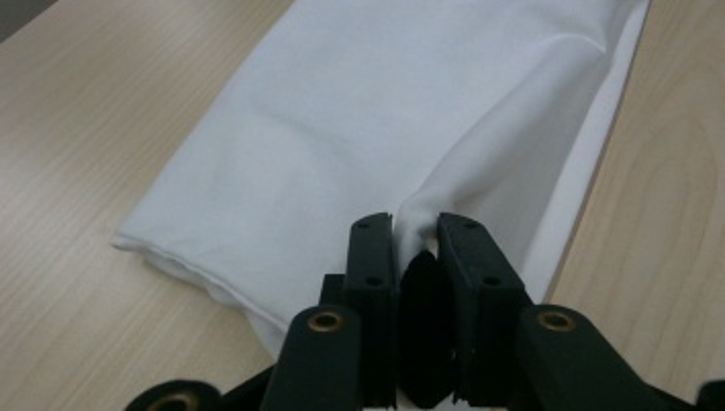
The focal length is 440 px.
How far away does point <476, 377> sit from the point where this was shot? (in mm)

I'd say 77 mm.

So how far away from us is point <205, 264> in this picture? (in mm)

Point <205, 264> sits about 179 mm away.

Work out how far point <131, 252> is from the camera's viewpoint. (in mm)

Estimated at 204 mm.

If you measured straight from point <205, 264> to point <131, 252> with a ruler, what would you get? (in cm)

My estimate is 4.9 cm.

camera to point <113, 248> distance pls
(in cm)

20.9 cm, roughly.

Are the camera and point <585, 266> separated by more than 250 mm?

no

